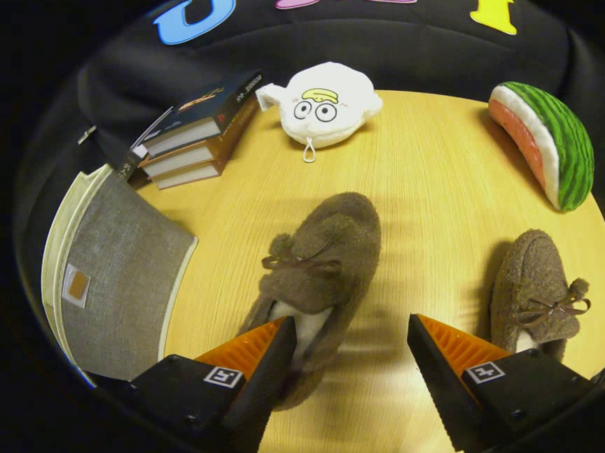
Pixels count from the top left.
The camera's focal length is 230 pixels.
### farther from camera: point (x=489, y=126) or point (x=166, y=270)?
point (x=489, y=126)

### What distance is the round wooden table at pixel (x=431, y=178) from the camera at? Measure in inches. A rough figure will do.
11

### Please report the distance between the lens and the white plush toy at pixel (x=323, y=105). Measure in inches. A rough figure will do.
11

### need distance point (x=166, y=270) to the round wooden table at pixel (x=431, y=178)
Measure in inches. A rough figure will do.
15

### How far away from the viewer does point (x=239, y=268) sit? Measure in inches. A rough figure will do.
11

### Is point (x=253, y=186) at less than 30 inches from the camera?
yes

